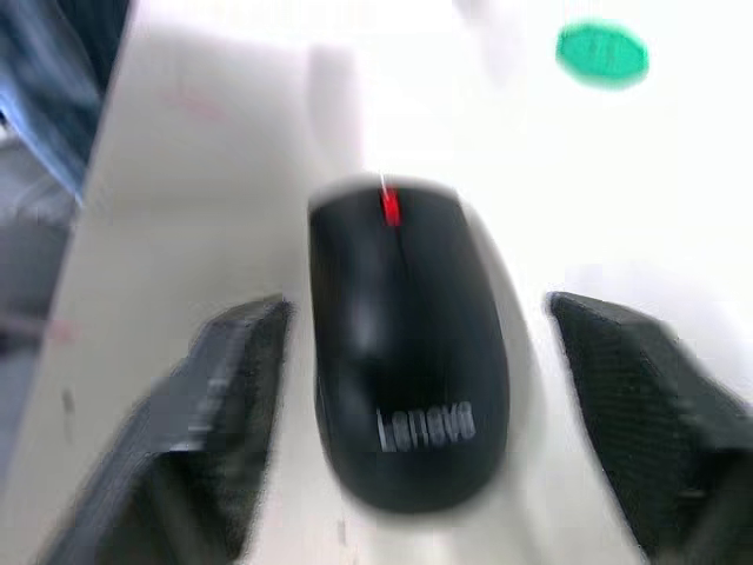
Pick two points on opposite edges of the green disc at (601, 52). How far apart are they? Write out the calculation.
True size ≈ 4.8 cm
Endpoints: (555, 45), (649, 61)
Apparent size = √((649 − 555)² + (61 − 45)²) = 95 px
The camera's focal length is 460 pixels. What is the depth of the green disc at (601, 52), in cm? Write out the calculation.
Distance = focal length × true size ÷ apparent size = 460 × 4.8 ÷ 95 = 23.2 cm
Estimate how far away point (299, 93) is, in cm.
21.7
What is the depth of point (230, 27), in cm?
23.9
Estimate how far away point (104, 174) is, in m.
0.192
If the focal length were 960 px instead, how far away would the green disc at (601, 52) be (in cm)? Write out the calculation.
Distance = focal length × true size ÷ apparent size = 960 × 4.8 ÷ 95 = 48.5 cm
